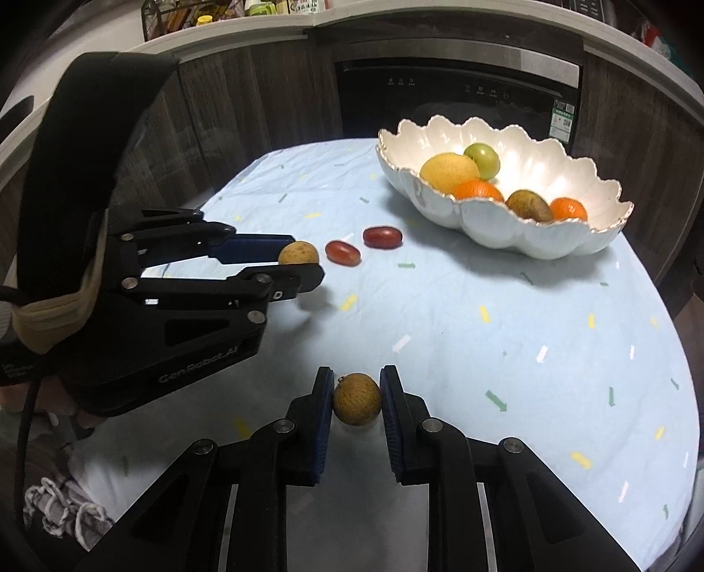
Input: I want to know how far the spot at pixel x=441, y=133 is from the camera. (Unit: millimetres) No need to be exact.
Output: 305 millimeters.
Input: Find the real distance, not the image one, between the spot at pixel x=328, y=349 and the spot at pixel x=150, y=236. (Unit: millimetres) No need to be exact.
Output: 122 millimeters.
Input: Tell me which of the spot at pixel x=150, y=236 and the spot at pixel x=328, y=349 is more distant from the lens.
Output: The spot at pixel x=328, y=349.
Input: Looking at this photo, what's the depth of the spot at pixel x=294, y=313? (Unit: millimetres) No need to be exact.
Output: 187 millimeters.
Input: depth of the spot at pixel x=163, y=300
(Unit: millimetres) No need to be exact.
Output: 84 millimeters.
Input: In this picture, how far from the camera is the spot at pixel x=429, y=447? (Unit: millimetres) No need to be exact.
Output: 68 millimeters.
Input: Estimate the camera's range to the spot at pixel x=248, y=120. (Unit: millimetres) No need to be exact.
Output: 486 millimeters.
